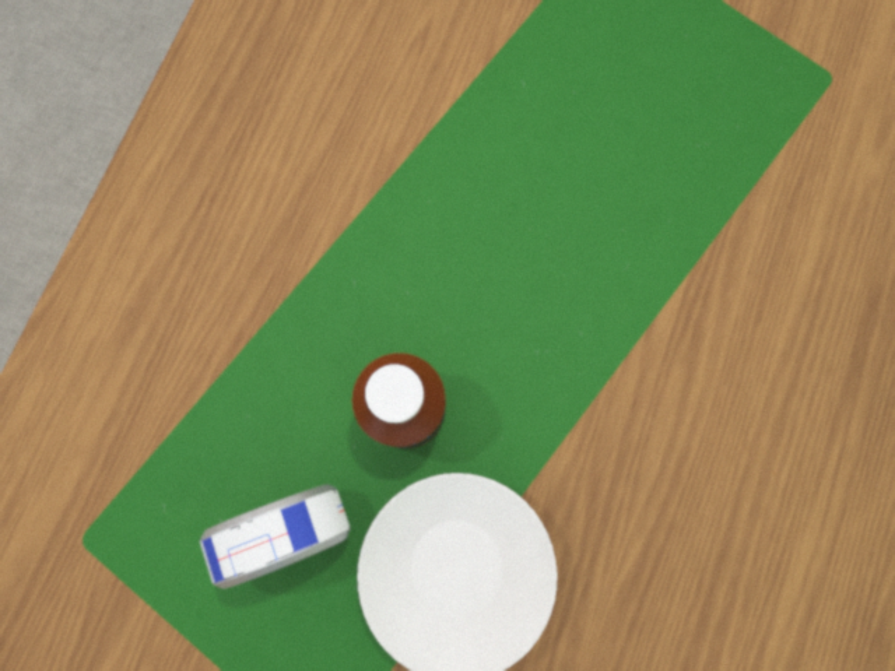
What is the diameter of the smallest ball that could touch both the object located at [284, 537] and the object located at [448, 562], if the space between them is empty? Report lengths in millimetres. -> 11
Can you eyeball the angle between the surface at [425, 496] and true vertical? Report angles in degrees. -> 45
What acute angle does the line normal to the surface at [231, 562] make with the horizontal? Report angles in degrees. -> 64
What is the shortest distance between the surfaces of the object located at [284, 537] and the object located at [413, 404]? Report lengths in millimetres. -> 39
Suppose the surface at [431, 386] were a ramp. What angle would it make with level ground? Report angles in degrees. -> 57
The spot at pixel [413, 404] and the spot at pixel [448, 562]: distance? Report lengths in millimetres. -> 145
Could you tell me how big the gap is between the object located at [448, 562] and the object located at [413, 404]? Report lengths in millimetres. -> 22
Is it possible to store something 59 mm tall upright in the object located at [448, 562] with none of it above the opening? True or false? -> false
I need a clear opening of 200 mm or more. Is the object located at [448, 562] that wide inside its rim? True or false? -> false
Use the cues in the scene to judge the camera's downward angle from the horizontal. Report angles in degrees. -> 79
